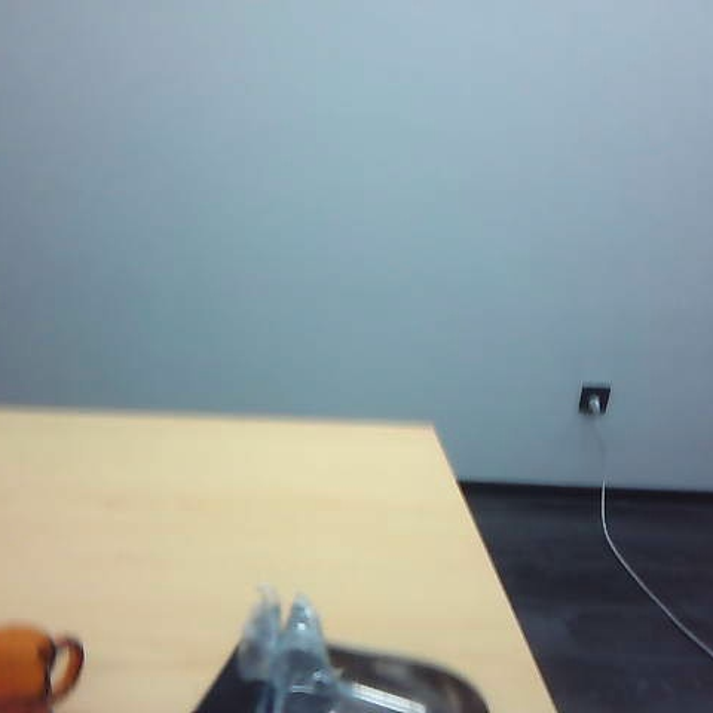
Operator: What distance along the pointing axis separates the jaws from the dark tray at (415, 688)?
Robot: Approx. 17.8 cm.
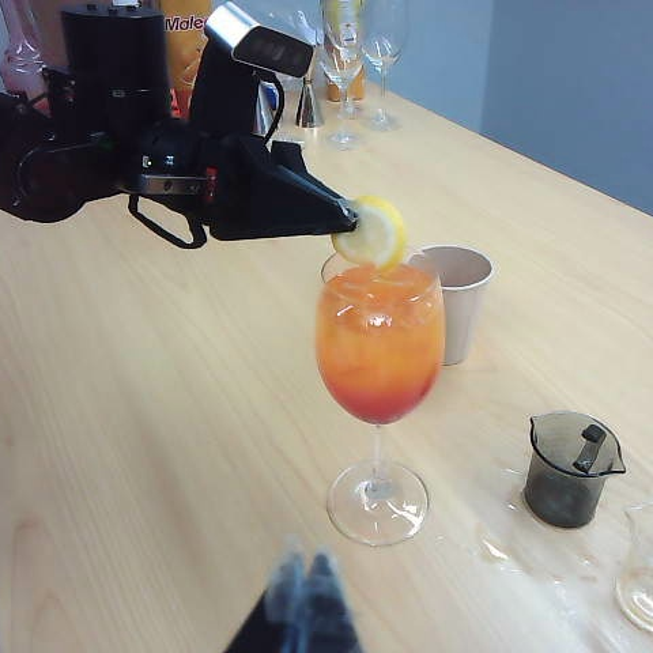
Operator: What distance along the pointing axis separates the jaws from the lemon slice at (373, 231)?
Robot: Approx. 26.3 cm.
